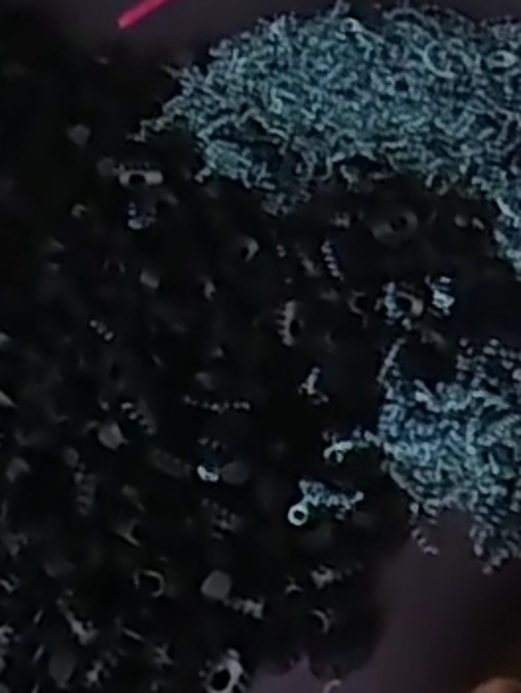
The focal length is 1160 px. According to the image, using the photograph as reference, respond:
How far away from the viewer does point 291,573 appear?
447 mm

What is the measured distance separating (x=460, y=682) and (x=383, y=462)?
9.1 centimetres

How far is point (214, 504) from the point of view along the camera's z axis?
1.471ft

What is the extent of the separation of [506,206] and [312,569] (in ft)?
0.702

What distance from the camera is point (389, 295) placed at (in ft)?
1.695

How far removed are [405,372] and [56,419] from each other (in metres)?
0.148

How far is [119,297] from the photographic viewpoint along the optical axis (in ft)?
1.675

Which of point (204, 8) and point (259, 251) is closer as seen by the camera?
point (259, 251)

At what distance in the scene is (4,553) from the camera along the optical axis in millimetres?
443

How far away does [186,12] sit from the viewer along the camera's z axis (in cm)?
71.0

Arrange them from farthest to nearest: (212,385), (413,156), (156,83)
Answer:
1. (156,83)
2. (413,156)
3. (212,385)

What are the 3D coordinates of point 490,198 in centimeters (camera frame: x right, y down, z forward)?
(11.3, -7.3, 56.4)

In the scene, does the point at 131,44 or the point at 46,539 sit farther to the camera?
the point at 131,44

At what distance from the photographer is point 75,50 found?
27.22 inches

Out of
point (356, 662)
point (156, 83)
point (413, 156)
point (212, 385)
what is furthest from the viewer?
point (156, 83)

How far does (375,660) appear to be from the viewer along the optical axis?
17.18 inches

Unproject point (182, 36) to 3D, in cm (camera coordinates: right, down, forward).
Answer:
(-4.8, -18.8, 69.2)

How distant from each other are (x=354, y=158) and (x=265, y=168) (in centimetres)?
4.8

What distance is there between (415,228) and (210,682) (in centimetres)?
22.2

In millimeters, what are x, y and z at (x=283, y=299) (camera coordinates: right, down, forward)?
(10, -21, 511)

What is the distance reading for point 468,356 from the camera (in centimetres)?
51.2

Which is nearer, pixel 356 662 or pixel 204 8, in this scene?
pixel 356 662

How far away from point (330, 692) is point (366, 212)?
21.5 centimetres
